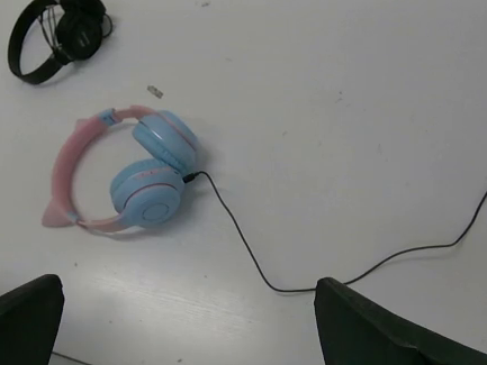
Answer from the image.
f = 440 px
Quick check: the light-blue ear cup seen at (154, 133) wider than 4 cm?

Yes

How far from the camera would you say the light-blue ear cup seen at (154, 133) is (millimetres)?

~523 mm

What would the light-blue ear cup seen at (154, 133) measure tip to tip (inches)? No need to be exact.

~3 in

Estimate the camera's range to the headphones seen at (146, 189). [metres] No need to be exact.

~0.50 m

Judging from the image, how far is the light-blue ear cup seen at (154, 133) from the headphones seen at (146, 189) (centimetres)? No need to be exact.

~7 cm

